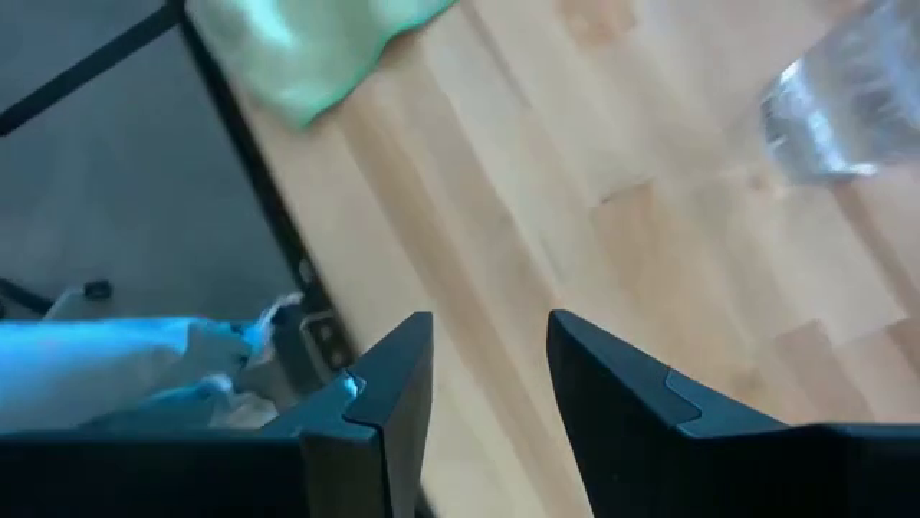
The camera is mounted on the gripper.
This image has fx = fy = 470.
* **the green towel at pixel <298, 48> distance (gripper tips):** 297 mm
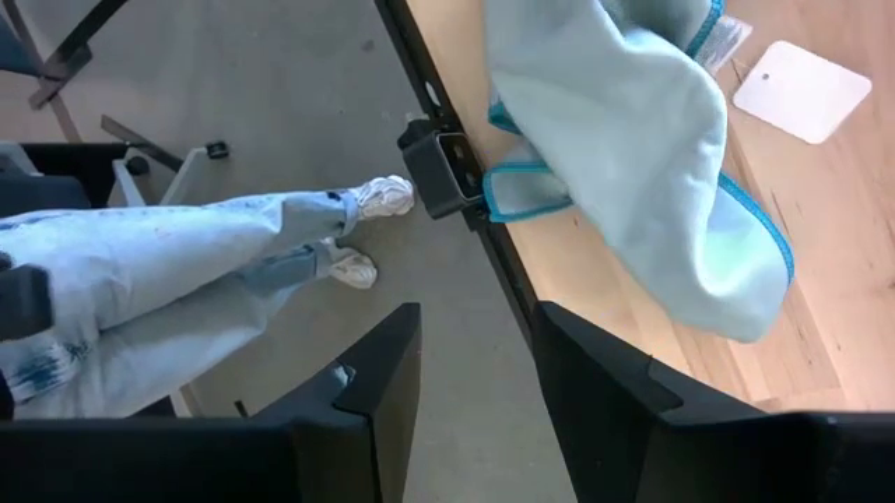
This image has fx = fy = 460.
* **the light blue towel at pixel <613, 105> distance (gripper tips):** 173 mm
